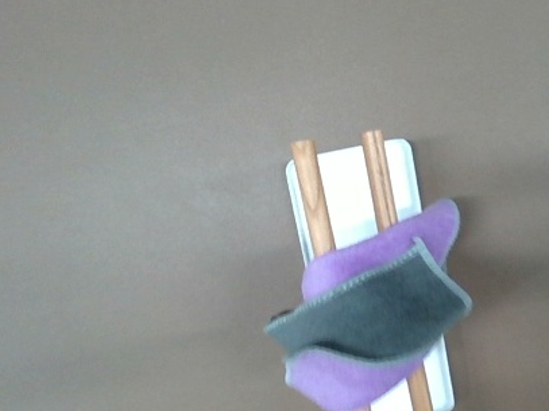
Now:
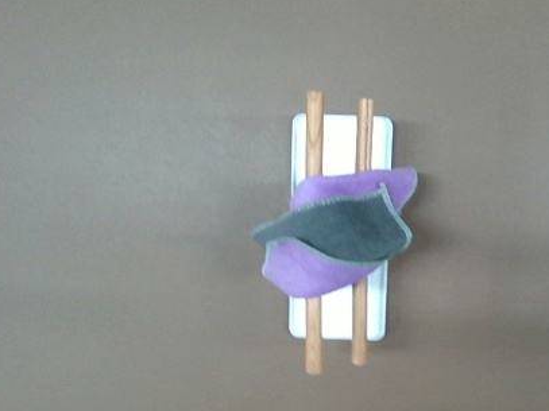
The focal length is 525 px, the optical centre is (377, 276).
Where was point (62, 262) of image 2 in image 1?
[58, 392]
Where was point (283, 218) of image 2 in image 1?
[299, 314]
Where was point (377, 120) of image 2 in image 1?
[390, 147]
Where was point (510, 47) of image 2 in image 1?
[541, 11]
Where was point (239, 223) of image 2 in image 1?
[249, 305]
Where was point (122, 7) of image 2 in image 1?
[52, 78]
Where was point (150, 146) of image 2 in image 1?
[124, 237]
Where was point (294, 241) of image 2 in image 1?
[318, 351]
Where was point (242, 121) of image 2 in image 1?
[225, 183]
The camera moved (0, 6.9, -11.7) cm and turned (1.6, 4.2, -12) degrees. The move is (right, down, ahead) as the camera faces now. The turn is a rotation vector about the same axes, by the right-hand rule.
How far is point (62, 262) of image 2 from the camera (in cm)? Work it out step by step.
Same point in image 1: (58, 392)
Lens distortion: small
With the camera's turn undone = (58, 392) rotated by (-1.6, -4.2, 12) degrees = (-19, 337)
Disparity in x = -19 − 62 = -81 px
Pixels from centre = -19 − 377 = -396 px
Depth = (focal length × move right − pixels from centre × move ahead) / disparity = (525 × 0 − (-396) × (-11.7)) / (-81) = (0 − 4633.2) / (-81) = -4633.2 / (-81) = 57.2 cm
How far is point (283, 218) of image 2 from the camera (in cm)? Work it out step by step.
Same point in image 1: (299, 314)
Lens distortion: small
With the camera's turn undone = (299, 314) rotated by (-1.6, -4.2, 12) degrees = (251, 308)
Disparity in y = 308 − 218 = 90 px
Pixels from centre = 308 − 276 = 32 px
Depth = (focal length × move down − pixels from centre × move ahead) / disparity = (525 × 6.9 − 32 × (-11.7)) / 90 = (3622.5 − (-374.4)) / 90 = 3996.9 / 90 = 44.4 cm
